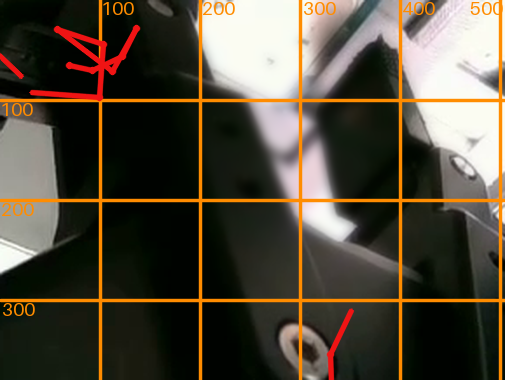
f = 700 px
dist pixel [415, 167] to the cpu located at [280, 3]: 1.7 in
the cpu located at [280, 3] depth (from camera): 5.5 in
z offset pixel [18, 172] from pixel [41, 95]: 2.9 in
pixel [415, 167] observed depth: 5.1 in
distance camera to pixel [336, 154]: 6.0 in
